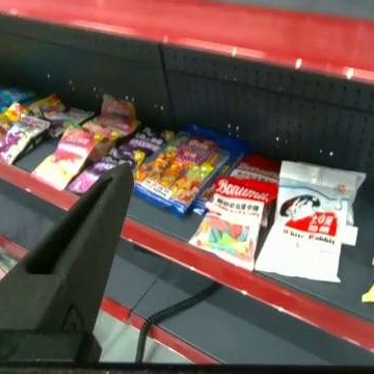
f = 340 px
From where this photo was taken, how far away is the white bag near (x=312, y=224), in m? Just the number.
0.576

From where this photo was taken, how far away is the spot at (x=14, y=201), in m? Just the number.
1.399

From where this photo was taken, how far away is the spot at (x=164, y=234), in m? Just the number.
0.670

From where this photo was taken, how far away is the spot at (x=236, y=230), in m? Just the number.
0.617

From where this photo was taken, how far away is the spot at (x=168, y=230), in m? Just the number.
0.669

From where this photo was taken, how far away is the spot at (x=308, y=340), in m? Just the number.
0.856

